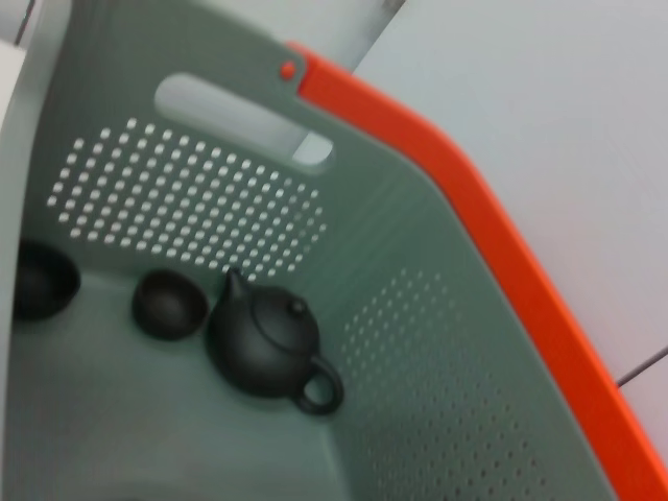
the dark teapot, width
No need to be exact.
86 mm
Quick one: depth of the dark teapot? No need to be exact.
393 mm
